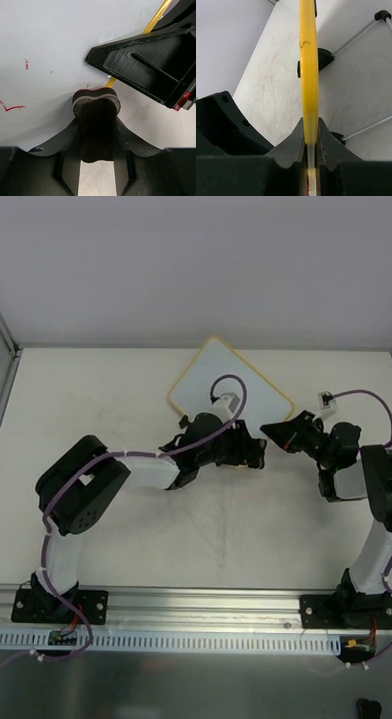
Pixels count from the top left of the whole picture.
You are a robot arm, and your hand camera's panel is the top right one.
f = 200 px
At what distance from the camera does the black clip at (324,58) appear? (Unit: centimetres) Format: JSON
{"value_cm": 32.1}
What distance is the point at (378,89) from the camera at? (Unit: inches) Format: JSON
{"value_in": 8.8}
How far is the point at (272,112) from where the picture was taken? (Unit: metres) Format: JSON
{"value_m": 0.444}
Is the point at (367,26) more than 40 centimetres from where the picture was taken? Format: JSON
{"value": false}
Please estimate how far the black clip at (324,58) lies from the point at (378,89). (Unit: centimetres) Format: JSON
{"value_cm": 12.1}
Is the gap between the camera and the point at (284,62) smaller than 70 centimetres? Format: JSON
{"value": true}
